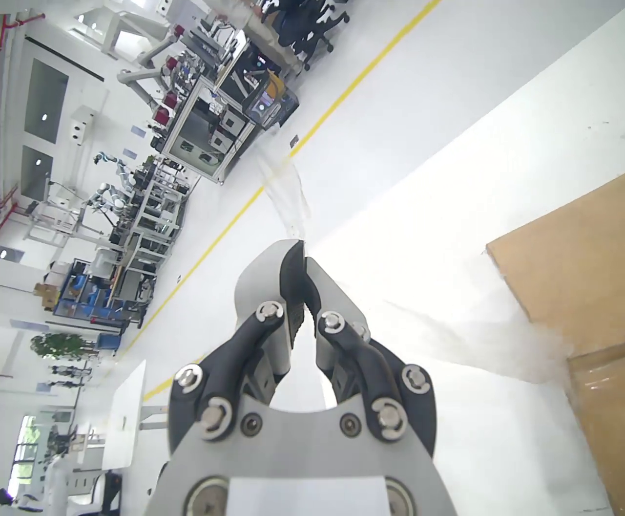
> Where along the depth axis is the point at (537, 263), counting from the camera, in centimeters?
19.2cm.
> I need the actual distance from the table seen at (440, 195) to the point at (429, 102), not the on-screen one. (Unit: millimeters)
1174mm.
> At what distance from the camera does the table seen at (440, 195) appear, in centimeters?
44.1cm.
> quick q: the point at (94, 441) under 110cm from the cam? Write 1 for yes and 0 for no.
0
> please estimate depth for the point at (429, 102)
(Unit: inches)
48.7in.
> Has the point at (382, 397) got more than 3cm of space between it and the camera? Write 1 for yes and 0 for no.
1
